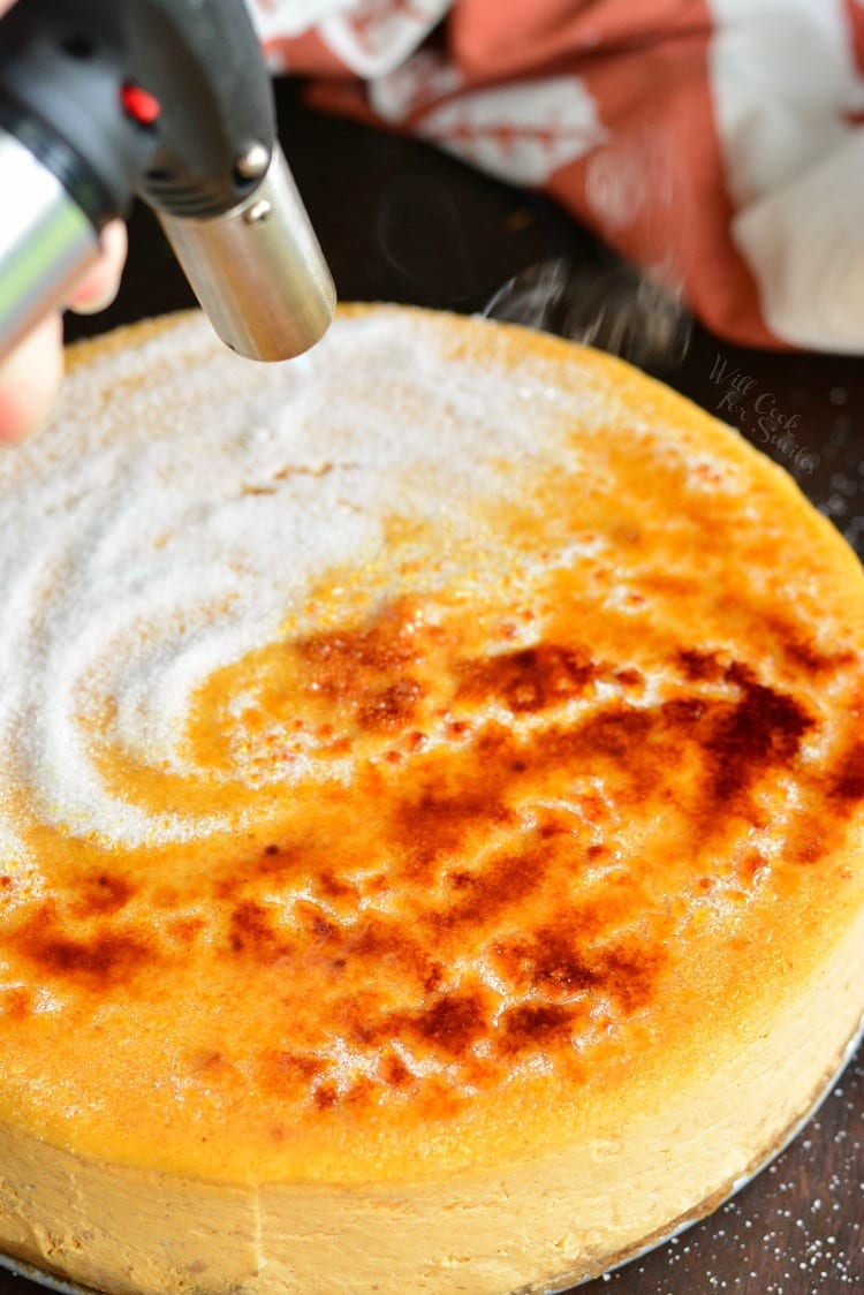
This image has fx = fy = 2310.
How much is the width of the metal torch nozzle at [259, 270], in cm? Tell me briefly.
Maybe 2.7 cm.
